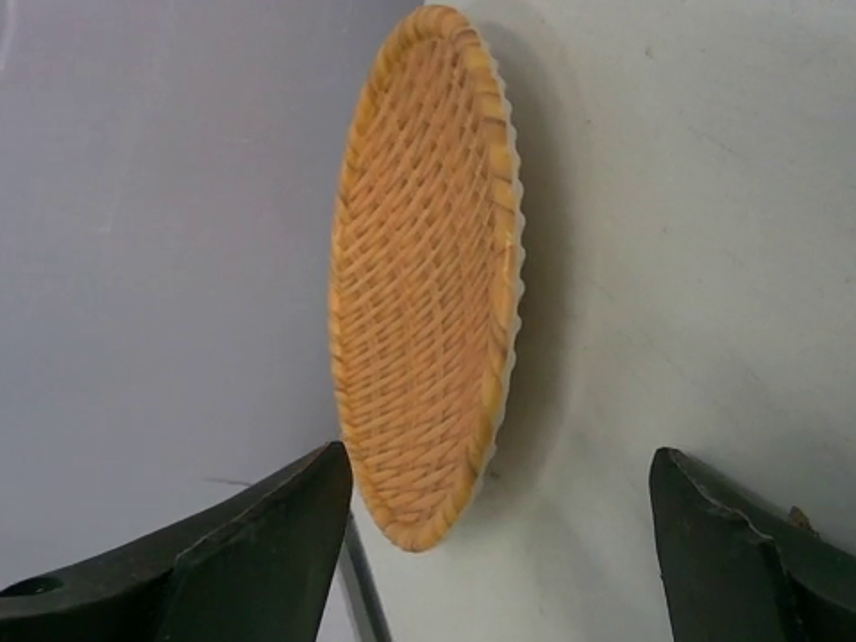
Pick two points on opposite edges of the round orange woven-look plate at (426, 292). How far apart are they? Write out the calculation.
Actual size ~ 16.0 cm
Edge pixels: (413, 550), (438, 8)
Apparent size = sqrt((438 - 413)**2 + (550 - 8)**2) = 543 px
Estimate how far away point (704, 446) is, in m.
0.14
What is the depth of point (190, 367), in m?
0.37
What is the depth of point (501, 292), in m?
0.17
